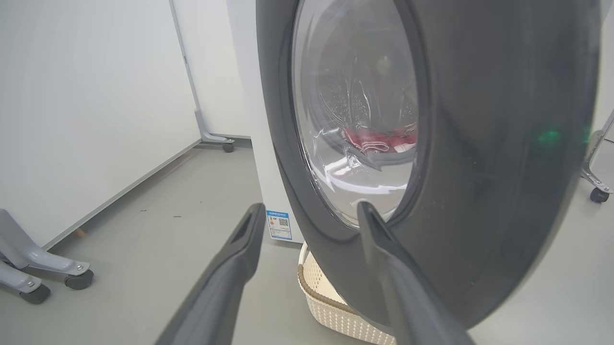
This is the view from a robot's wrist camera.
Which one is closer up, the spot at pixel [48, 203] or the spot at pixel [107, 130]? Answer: The spot at pixel [48, 203] is closer.
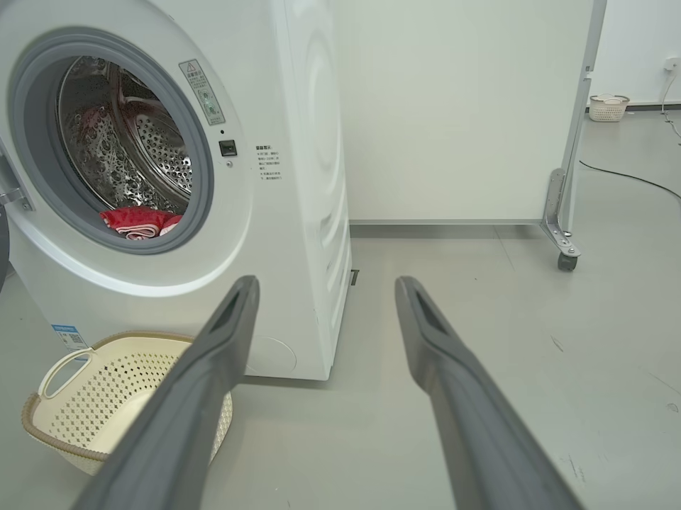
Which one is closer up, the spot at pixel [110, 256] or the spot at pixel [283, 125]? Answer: The spot at pixel [283, 125] is closer.
